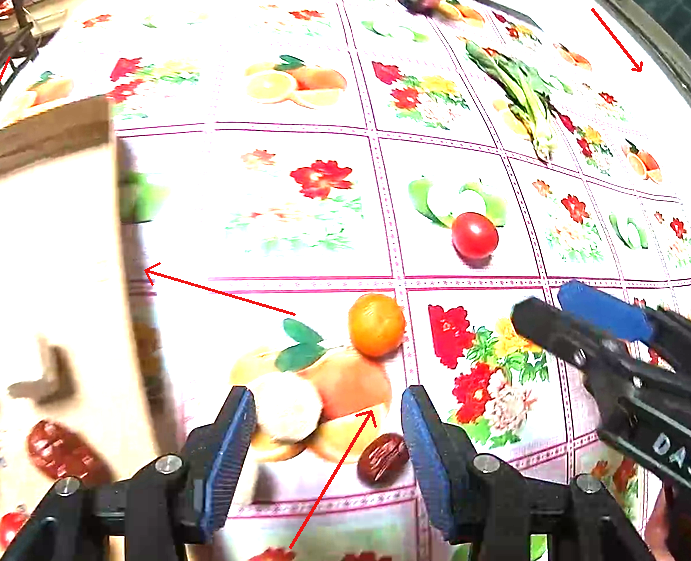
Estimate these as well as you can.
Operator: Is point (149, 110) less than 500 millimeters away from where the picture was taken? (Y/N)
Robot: Y
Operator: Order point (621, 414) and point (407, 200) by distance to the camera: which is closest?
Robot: point (621, 414)
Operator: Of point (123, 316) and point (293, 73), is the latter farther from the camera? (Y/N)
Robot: Y
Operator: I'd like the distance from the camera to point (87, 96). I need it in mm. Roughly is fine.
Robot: about 220 millimeters
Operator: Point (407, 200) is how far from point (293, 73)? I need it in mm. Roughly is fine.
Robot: about 154 millimeters
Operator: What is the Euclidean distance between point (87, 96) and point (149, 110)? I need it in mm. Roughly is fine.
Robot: about 73 millimeters
